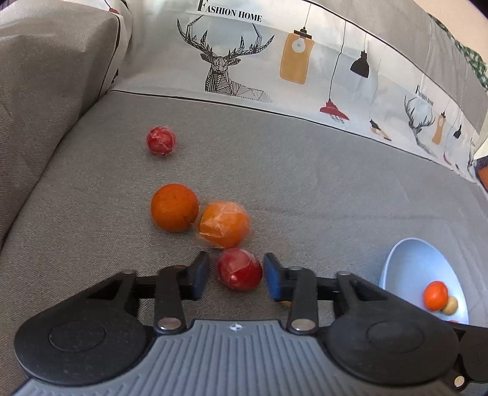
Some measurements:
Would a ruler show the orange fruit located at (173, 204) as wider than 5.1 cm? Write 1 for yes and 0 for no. 0
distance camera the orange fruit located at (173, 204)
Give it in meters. The orange fruit located at (173, 204) sits about 0.164 m away.
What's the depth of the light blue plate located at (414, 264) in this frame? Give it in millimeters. Roughly 214 mm.
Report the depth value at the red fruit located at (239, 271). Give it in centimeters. Approximately 14.9 cm.
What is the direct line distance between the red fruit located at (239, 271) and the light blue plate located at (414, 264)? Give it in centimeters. That's roughly 23.1 cm.
